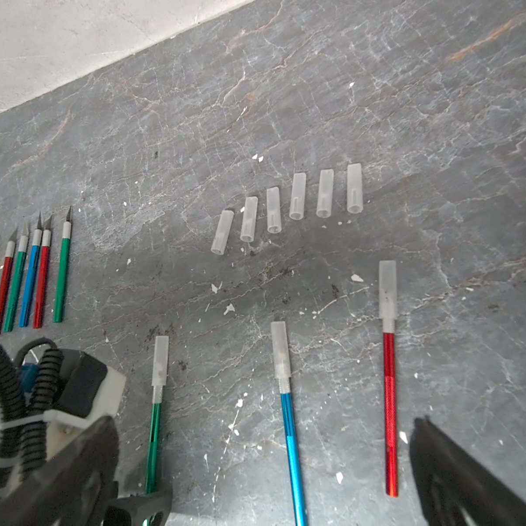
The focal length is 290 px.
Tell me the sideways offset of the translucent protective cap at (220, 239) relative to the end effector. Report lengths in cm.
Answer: I'd say 4.6 centimeters to the left.
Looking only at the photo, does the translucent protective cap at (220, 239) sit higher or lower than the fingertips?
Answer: The translucent protective cap at (220, 239) is higher in the photo.
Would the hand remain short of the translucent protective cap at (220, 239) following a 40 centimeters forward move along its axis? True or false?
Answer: false
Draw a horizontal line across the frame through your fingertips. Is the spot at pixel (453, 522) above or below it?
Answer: The spot at pixel (453, 522) appears below the fingertips in the frame.
